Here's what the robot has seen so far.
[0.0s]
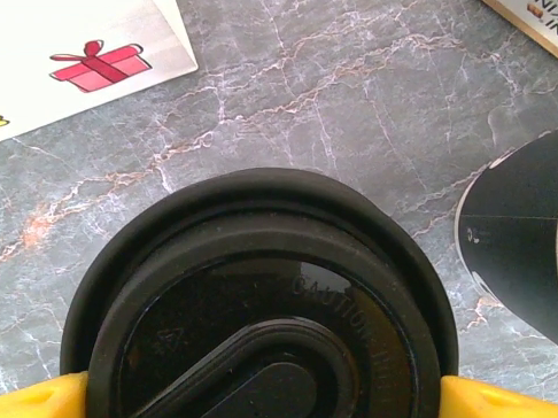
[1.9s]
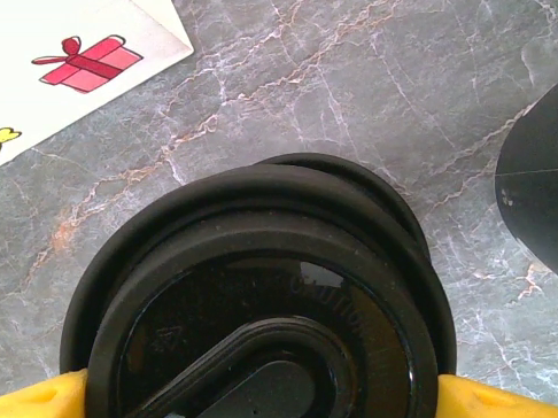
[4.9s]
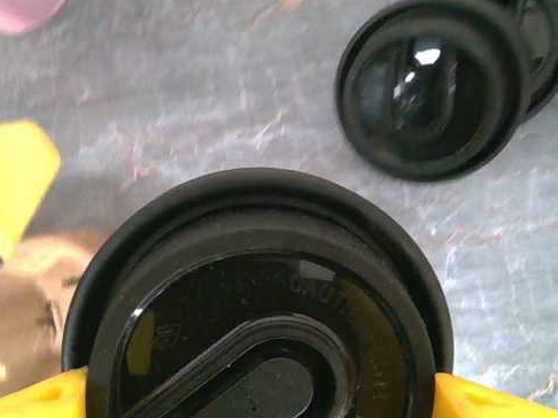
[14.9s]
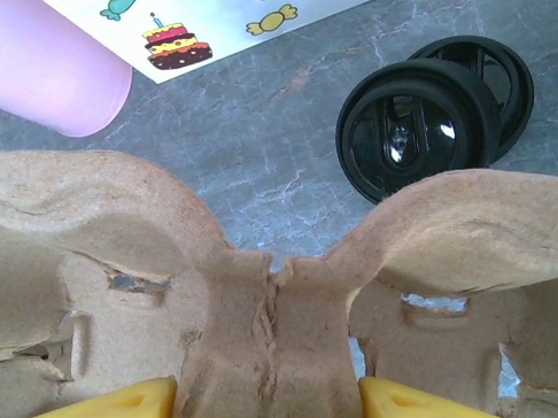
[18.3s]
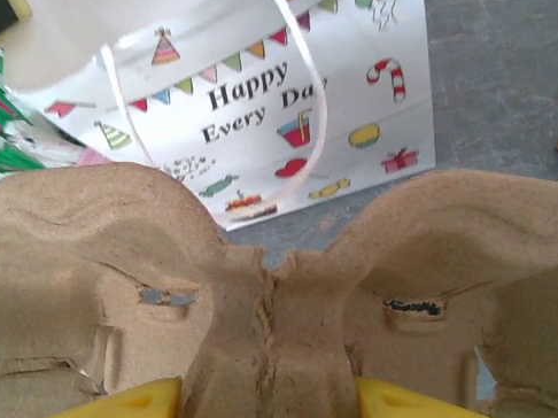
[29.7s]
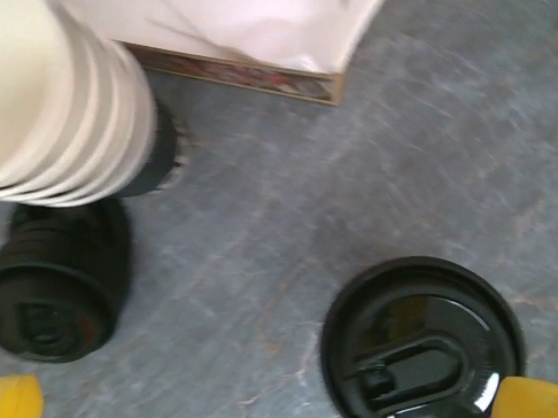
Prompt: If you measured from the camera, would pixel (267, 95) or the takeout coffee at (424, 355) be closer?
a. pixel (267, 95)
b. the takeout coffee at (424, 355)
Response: b

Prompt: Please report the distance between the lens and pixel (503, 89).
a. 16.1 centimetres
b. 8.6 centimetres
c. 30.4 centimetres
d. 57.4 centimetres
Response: c

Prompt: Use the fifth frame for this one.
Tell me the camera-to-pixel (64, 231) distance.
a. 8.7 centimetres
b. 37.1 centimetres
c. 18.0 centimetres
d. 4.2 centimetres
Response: a

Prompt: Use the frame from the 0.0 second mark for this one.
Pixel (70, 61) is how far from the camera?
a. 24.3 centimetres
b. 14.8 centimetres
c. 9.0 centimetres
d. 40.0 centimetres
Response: b

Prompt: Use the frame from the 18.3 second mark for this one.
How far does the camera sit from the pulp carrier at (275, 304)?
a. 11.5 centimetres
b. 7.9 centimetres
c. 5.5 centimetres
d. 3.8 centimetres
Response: b

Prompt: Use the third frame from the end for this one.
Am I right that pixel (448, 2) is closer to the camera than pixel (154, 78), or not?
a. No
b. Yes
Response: b

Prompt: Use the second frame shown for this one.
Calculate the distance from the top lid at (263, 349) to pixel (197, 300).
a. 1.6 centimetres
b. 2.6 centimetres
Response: a

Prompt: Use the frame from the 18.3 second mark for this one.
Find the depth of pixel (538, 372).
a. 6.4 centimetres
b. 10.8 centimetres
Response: b

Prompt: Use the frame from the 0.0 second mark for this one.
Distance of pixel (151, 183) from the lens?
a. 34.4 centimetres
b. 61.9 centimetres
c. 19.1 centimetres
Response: c

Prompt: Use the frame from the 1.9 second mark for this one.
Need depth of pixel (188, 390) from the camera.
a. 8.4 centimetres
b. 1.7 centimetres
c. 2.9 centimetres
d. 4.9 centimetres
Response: a

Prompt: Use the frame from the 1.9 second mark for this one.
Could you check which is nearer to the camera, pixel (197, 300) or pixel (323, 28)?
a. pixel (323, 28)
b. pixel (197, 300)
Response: b

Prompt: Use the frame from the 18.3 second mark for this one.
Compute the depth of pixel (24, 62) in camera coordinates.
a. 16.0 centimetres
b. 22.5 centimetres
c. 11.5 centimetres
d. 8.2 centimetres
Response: b

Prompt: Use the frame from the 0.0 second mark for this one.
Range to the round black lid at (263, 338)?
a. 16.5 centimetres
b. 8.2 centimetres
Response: b

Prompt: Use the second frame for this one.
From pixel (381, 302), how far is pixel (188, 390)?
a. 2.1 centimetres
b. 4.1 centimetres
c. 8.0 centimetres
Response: b

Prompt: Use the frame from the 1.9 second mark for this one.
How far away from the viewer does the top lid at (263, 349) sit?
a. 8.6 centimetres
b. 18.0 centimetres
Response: a

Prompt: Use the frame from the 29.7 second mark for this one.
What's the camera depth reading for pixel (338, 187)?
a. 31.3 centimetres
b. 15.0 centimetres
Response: a

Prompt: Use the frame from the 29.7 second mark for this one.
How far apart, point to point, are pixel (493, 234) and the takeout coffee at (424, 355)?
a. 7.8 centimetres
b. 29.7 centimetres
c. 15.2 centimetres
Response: c

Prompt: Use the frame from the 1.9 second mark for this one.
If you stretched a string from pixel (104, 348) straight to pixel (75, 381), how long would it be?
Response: 0.9 centimetres

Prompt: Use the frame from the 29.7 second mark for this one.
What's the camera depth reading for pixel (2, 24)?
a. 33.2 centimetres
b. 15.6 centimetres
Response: b

